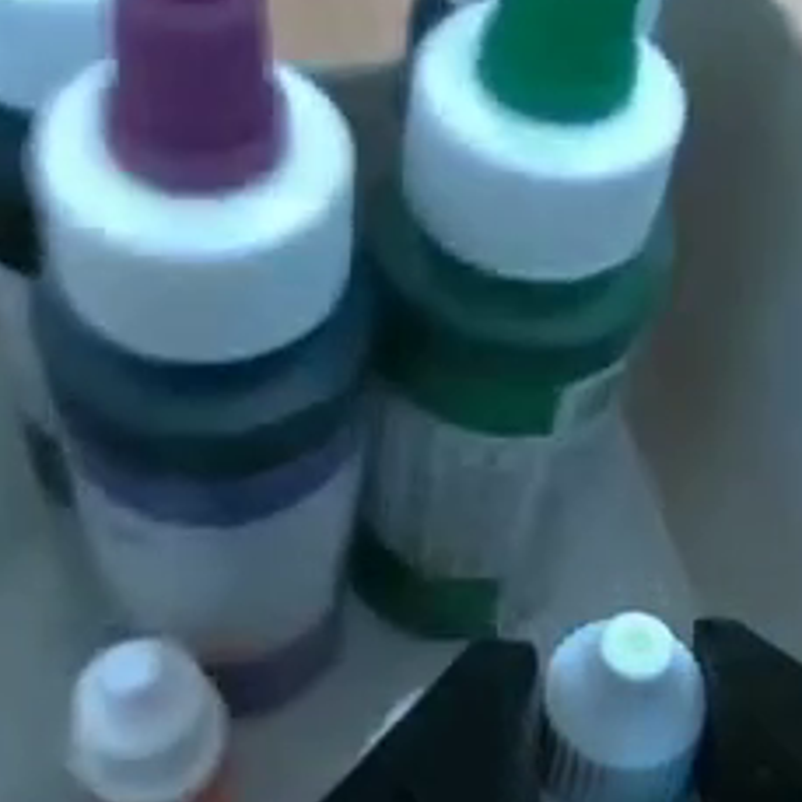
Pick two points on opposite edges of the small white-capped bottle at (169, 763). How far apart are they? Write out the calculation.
Real span ≈ 1.8 cm
Endpoints: (68, 763), (225, 763)
Span in the image = 225 − 68 = 157 px
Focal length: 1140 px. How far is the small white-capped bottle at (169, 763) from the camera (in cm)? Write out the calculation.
Distance = focal length × real span / span in the image = 1140 × 1.8 / 157 = 13.1 cm
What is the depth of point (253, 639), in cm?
15.3
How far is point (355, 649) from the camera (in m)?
0.183
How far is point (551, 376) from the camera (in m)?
0.126
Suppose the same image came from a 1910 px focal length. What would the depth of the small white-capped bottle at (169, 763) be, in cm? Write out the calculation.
Distance = focal length × real span / span in the image = 1910 × 1.8 / 157 = 21.9 cm
